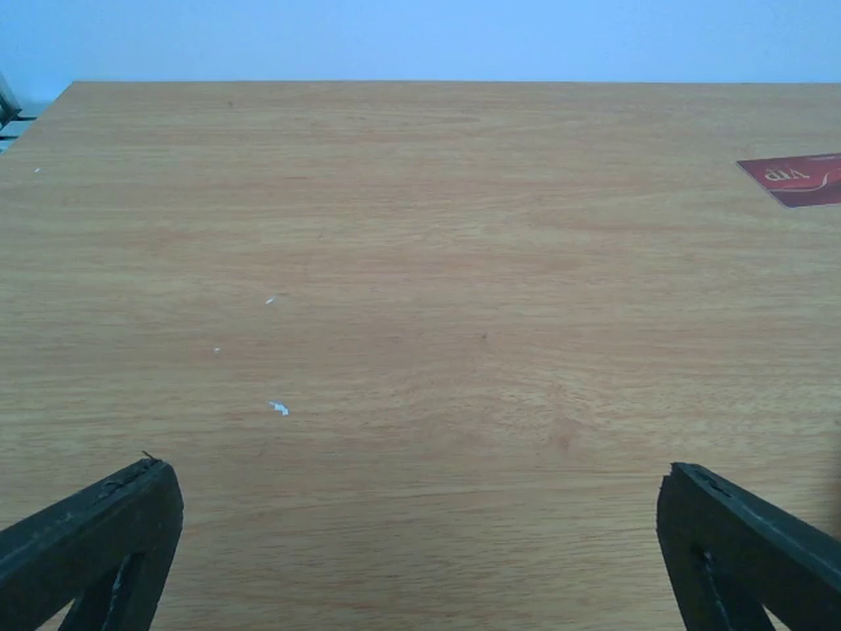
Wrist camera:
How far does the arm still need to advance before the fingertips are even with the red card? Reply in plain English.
Counting only the direction the gripper points, the red card is ahead of the jaw tips by 10.6 inches.
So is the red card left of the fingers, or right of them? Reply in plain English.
The red card lies to the gripper's right.
